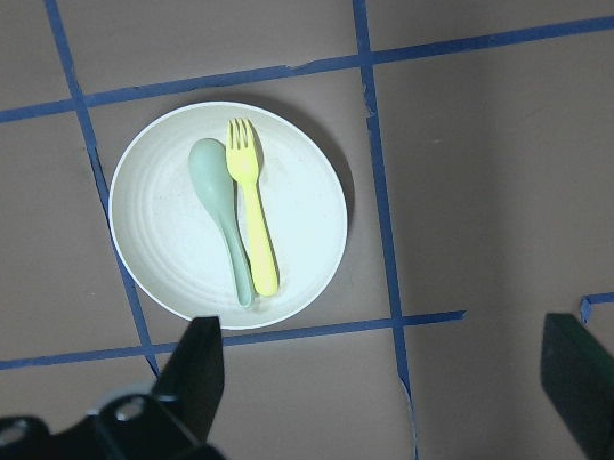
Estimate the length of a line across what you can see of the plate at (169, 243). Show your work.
True span ≈ 19.5 cm
Opposite edges: (111, 186), (345, 243)
Span in pixels = √((345 − 111)² + (243 − 186)²) = 241 px
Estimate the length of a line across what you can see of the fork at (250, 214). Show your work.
True span ≈ 15.3 cm
Opposite edges: (235, 118), (264, 294)
Span in pixels = √((264 − 235)² + (294 − 118)²) = 178 px
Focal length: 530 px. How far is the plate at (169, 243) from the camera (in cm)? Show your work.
Distance = focal length × true span ÷ span in pixels = 530 × 19.5 ÷ 241 = 42.9 cm
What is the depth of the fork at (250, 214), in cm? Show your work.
Distance = focal length × true span ÷ span in pixels = 530 × 15.3 ÷ 178 = 45.6 cm
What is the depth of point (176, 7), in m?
0.41
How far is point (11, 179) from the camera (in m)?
0.46
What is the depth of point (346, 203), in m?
0.46
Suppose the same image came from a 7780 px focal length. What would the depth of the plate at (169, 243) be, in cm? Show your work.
Distance = focal length × true span ÷ span in pixels = 7780 × 19.5 ÷ 241 = 629.5 cm
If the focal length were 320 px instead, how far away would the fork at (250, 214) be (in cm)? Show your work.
Distance = focal length × true span ÷ span in pixels = 320 × 15.3 ÷ 178 = 27.5 cm
